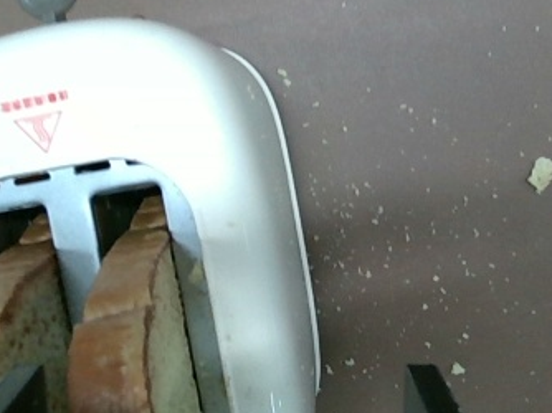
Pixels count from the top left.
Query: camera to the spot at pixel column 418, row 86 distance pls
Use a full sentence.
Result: From the lens, the spot at pixel column 418, row 86 is about 36.6 cm away.
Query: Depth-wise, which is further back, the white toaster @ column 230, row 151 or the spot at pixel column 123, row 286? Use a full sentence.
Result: Of the white toaster @ column 230, row 151 and the spot at pixel column 123, row 286, the more distant from the viewpoint is the white toaster @ column 230, row 151.
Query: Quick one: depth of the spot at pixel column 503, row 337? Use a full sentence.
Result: The camera depth at the spot at pixel column 503, row 337 is 38.3 cm.
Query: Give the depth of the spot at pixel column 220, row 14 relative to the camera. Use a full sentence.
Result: Along the camera's viewing axis, the spot at pixel column 220, row 14 is 36.6 cm out.
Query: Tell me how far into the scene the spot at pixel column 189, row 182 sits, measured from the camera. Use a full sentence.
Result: Relative to the camera, the spot at pixel column 189, row 182 sits at a depth of 21.7 cm.
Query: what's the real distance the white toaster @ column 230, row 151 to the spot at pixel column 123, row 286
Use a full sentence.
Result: Measured in 3D, the distance from the white toaster @ column 230, row 151 to the spot at pixel column 123, row 286 is 6.3 cm.
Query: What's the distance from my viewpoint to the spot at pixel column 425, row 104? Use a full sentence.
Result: The depth of the spot at pixel column 425, row 104 is 36.7 cm.
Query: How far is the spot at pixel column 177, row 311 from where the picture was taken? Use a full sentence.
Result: From the viewpoint of this photo, the spot at pixel column 177, row 311 is 21.4 cm away.
